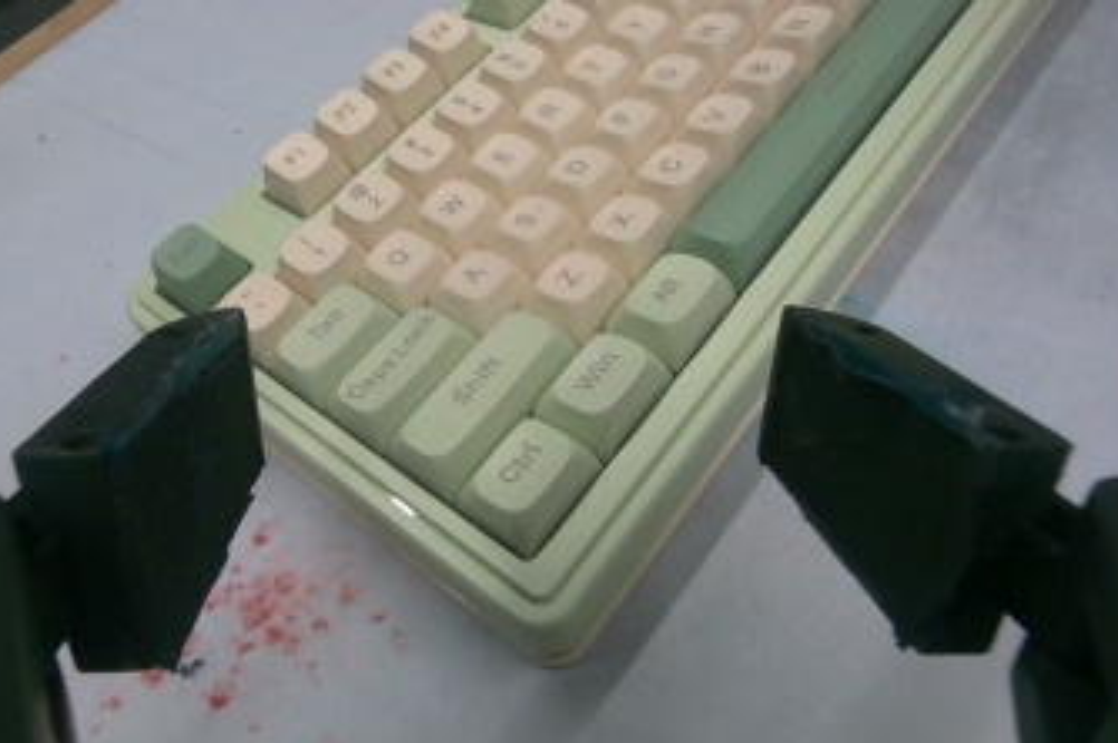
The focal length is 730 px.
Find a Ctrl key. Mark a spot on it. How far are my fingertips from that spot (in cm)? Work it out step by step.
Where the fingertips would meet: at (508, 371), depth ~ 10.8 cm
Ctrl key: at (527, 486), depth ~ 12.8 cm
Ahead = object depth - fingertip depth = 12.8 - 10.8 = 2.0 cm
Right of the fingertips ~ 0.4 cm
Down from the fingertips ~ 1.9 cm
Distance = sqrt(ahead**2 + right**2 + down**2) = sqrt(2.0**2 + 0.4**2 + 1.9**2) = 2.8 cm
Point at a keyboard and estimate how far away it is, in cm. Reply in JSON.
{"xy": [513, 256], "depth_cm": 16.0}
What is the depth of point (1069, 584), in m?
0.065
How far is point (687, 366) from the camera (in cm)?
14.4
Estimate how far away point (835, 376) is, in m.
0.087
